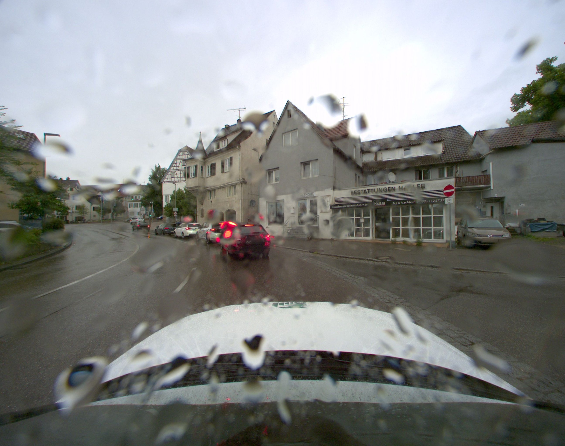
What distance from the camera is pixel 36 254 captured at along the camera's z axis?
34.5 feet

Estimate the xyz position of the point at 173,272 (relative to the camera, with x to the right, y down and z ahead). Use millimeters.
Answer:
(-3518, 1576, 6603)

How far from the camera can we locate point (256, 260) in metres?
8.22

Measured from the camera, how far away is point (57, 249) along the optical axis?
40.9 ft

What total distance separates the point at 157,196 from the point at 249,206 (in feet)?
201

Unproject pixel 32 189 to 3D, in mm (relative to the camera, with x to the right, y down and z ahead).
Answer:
(-14712, -1852, 12234)

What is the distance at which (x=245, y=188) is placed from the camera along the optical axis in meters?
22.3

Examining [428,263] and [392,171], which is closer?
[428,263]

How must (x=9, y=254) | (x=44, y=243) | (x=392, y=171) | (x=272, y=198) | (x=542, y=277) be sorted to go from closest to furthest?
(x=542, y=277) → (x=9, y=254) → (x=44, y=243) → (x=272, y=198) → (x=392, y=171)

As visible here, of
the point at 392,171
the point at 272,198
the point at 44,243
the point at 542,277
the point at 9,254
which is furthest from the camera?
the point at 392,171

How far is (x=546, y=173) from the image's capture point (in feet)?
53.9

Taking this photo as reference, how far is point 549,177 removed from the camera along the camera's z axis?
16352 millimetres

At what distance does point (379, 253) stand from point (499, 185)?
16897 mm

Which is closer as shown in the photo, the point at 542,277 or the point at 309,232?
the point at 542,277

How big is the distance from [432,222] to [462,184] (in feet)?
35.8

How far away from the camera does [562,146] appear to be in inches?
631

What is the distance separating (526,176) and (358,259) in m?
19.2

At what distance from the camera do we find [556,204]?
16194 millimetres

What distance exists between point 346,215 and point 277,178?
7849 millimetres

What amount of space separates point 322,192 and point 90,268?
13671mm

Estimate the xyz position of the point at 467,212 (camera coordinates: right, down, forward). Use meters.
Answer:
(16.83, -0.89, 19.66)

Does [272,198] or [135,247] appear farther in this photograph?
[272,198]

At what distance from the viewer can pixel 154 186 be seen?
227ft
